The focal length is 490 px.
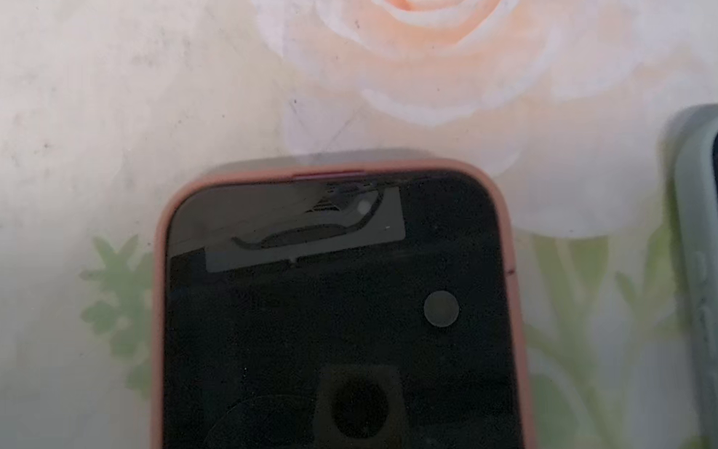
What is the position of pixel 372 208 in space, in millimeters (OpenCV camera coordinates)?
(3, -2, 106)

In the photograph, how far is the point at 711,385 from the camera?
0.103m

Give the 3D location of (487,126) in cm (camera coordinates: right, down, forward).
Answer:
(3.1, -2.1, 12.4)

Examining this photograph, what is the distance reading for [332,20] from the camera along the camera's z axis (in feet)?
0.425

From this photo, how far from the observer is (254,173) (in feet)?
0.361

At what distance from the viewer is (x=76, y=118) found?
0.382ft

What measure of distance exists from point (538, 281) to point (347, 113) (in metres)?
0.058

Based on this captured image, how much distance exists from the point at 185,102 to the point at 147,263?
0.122ft

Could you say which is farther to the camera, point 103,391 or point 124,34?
point 124,34

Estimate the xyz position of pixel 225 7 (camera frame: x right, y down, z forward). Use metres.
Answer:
(-0.033, -0.049, 0.129)

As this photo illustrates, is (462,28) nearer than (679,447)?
No

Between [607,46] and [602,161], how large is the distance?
0.030m

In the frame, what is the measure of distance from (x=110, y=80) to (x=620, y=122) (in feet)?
0.406

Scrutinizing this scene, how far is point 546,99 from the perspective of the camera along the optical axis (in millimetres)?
127

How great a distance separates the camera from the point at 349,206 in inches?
4.18

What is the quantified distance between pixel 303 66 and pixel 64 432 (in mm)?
93

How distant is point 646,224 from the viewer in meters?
0.118

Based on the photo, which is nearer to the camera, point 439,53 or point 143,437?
point 143,437

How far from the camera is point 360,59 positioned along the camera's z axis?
0.127 m

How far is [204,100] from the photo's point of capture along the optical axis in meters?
0.120

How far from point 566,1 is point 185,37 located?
9.7 centimetres
